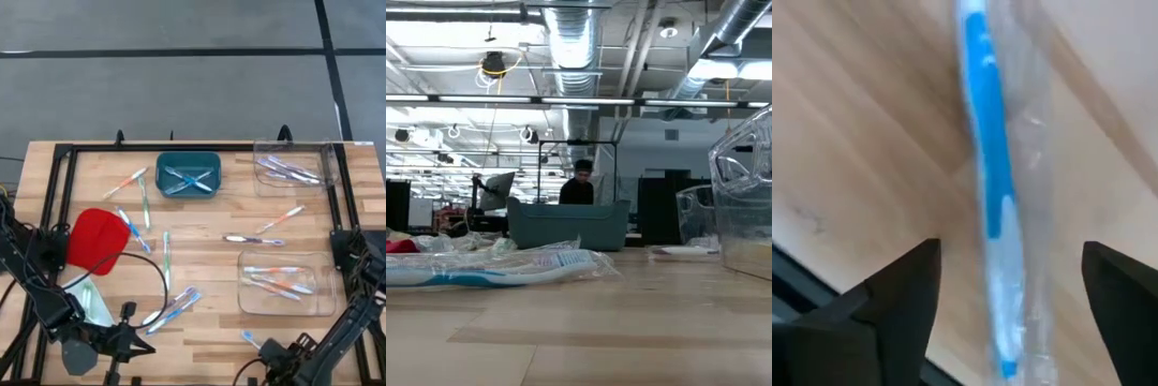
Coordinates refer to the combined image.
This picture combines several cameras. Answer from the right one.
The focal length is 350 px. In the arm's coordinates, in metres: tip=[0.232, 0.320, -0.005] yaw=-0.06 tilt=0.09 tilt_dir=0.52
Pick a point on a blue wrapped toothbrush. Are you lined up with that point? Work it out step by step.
Blue wrapped toothbrush: pixel (991, 182)
Where the gripper would land: (1014, 253)
Offset right in the picture ≈ -0.008 m
Offset up in the picture ≈ 0.025 m
Picture right, in the arm's axes = (cos(yaw), sin(yaw)) = (cos(-0.06), sin(-0.06)) = (0.998, -0.060)
Picture up, in the arm's axes = (-sin(yaw), cos(yaw)) = (0.060, 0.998)
Move = offset right × picture right + offset up × picture up = -0.008 × (0.998, -0.060) + 0.025 × (0.060, 0.998) = (-0.006, 0.025) m
New position = tip + move = (0.232, 0.320) + (-0.006, 0.025) = (0.226, 0.345) m
Distance to move = √((-0.006)² + 0.025²) = 0.026 m
Lined up (within 0.02 m)? 0.026 ≥ 0.02, so no
